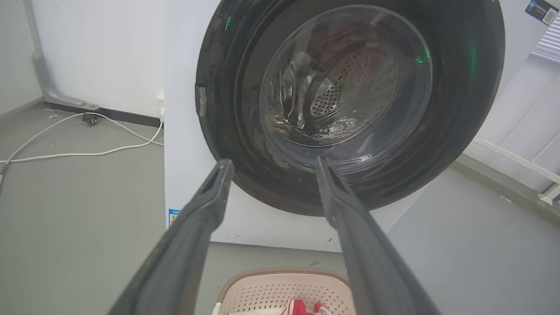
<question>how far away is the spot at pixel <90, 33> from the camera in this shot
(Unit: cm) A rough figure will do. Number only.</question>
<answer>81</answer>
<question>how far away is the spot at pixel <320, 221> from the camera in this shot
(Unit: cm) A rough figure will do. Number only.</question>
<answer>58</answer>
<question>how far away is the spot at pixel <327, 272> from the camera in this shot
(Unit: cm) A rough figure will do. Number only.</question>
<answer>48</answer>
<question>how far away is the spot at pixel <441, 73> from the camera in this shot
(Unit: cm) A rough figure will do. Number only.</question>
<answer>35</answer>
